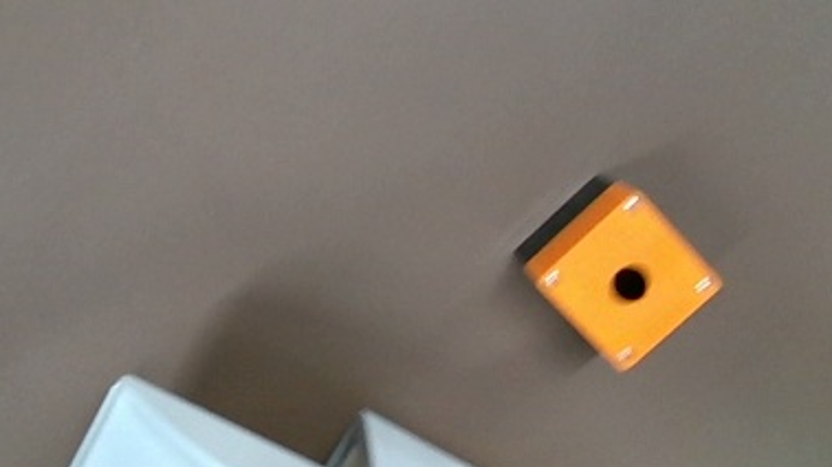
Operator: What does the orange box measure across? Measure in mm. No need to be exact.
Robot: About 99 mm
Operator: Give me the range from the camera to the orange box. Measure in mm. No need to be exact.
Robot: About 466 mm
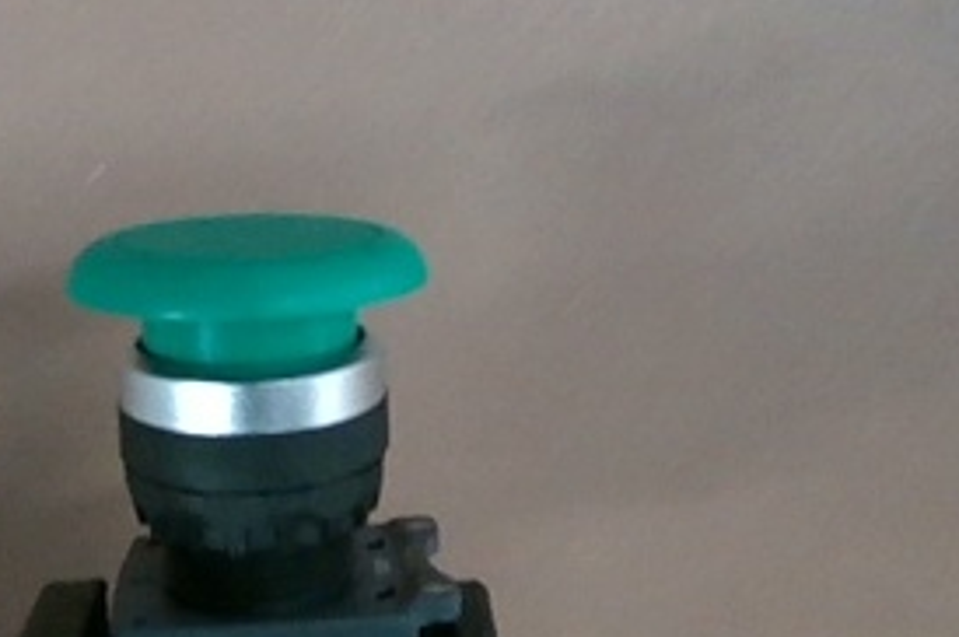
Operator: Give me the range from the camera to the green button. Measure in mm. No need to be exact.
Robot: About 137 mm
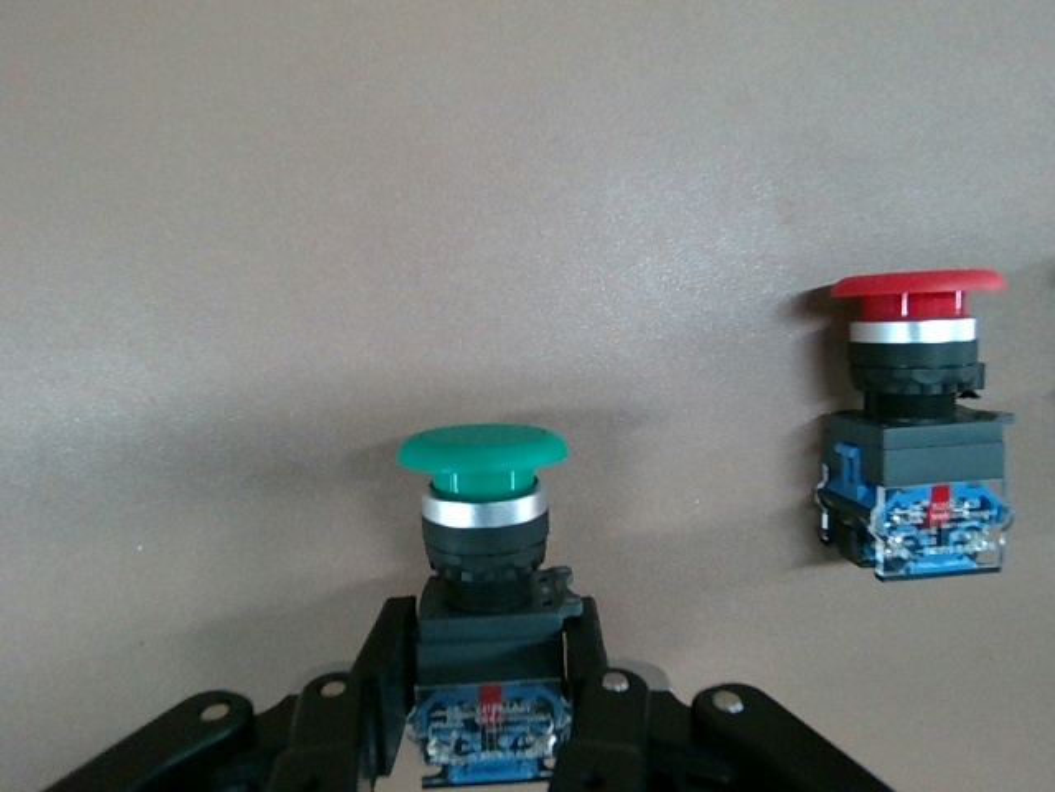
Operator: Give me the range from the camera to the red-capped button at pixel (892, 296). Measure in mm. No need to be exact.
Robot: About 158 mm
